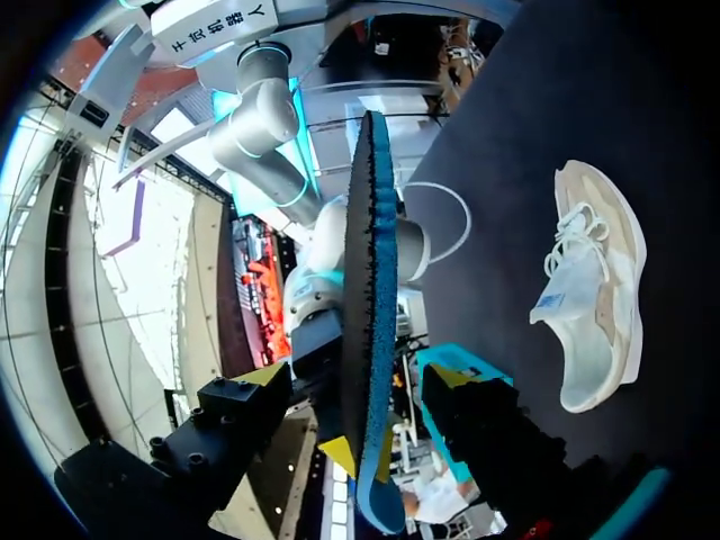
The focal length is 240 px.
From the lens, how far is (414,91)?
4.867 feet

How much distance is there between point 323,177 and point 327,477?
8.181 m

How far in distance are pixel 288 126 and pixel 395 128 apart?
185.2cm

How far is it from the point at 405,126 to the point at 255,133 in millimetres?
1920

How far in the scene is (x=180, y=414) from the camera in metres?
3.564

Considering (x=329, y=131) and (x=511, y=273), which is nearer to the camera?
(x=511, y=273)

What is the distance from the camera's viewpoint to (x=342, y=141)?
3.753m

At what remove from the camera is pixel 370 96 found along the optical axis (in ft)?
5.080

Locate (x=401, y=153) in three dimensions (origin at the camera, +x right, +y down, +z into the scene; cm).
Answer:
(37.5, -105.1, 183.8)

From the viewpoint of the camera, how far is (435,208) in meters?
0.730

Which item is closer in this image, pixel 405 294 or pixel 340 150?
pixel 405 294

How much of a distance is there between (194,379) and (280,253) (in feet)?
13.855

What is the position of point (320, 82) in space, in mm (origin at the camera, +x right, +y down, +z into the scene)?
(-268, -1381, 1276)

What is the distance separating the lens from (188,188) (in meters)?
4.503

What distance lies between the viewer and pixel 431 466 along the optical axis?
9.647 ft

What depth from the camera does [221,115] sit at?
46.48 inches

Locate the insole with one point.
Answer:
[366, 282]

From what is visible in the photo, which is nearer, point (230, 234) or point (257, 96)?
point (257, 96)
